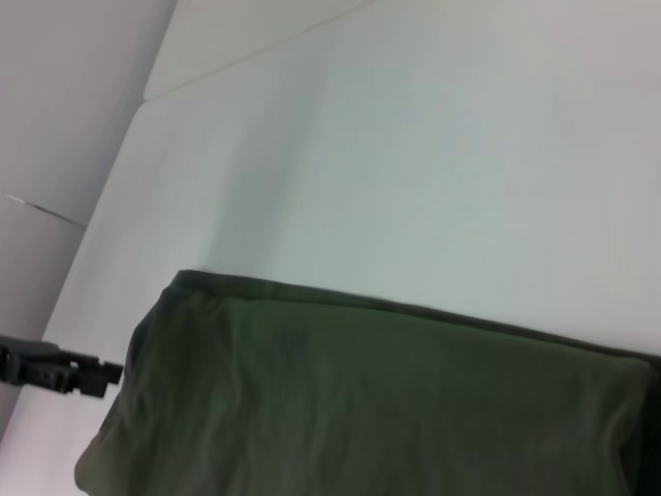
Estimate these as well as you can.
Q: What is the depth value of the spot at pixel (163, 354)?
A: 56.9 centimeters from the camera.
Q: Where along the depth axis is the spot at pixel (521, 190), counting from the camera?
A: 35.9 centimeters from the camera.
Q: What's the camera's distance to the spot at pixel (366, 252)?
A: Looks like 43.7 centimeters.
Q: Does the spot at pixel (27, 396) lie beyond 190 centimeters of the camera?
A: nope
